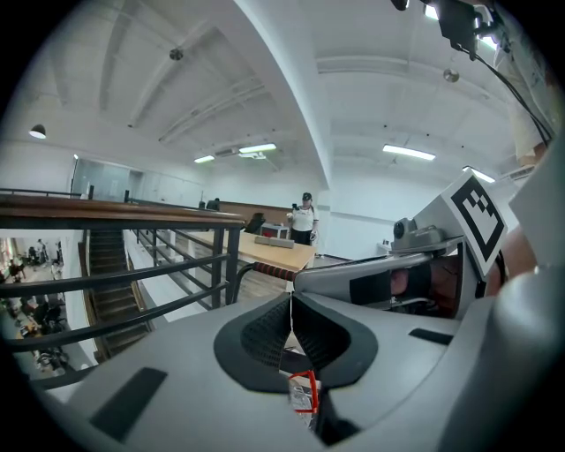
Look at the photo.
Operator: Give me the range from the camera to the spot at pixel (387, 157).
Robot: around 119.8 in
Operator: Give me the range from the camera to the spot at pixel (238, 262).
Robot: around 105.1 in
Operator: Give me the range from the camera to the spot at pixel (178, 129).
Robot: around 118.2 in
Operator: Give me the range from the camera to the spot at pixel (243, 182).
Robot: around 212.8 in
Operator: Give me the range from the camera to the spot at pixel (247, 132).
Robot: around 136.1 in
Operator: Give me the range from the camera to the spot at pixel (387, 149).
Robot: around 88.0 in
